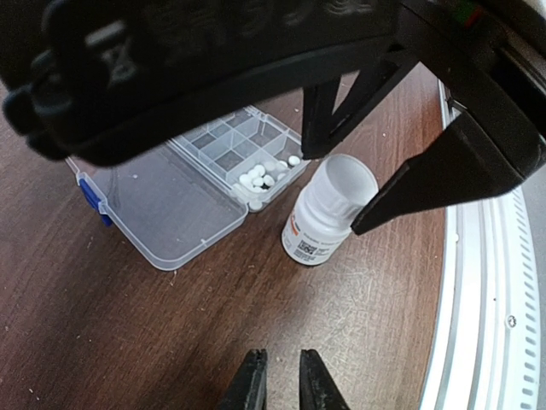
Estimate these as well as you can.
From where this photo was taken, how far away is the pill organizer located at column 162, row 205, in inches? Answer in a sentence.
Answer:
The pill organizer located at column 162, row 205 is at a depth of 6.5 inches.
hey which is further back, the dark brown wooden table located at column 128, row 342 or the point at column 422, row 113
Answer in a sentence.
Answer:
Ranking the dark brown wooden table located at column 128, row 342 and the point at column 422, row 113 by depth, the farther comes out as the point at column 422, row 113.
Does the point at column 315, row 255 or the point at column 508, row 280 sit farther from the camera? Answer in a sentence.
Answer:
Between the point at column 315, row 255 and the point at column 508, row 280, the one lying at greater depth is the point at column 508, row 280.
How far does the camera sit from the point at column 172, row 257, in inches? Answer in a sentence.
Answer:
The distance between the lens and the point at column 172, row 257 is 5.9 inches.
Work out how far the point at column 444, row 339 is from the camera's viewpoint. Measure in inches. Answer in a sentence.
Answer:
The estimated depth of the point at column 444, row 339 from the camera is 6.1 inches.
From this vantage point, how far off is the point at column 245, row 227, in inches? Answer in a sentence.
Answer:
The image puts the point at column 245, row 227 at a depth of 6.7 inches.
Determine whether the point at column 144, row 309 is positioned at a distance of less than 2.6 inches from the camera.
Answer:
No.
